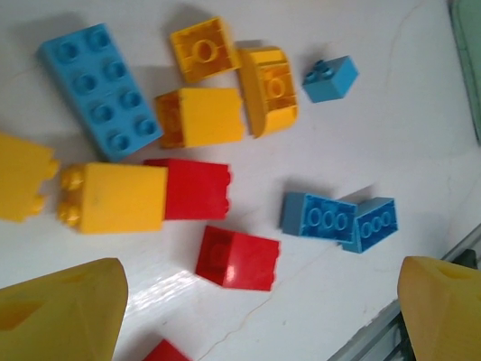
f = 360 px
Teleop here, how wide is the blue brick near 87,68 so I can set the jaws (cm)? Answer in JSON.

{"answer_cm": 3.3}

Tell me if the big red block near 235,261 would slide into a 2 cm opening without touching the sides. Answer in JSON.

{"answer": false}

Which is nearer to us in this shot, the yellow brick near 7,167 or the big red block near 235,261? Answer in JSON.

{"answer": "yellow brick"}

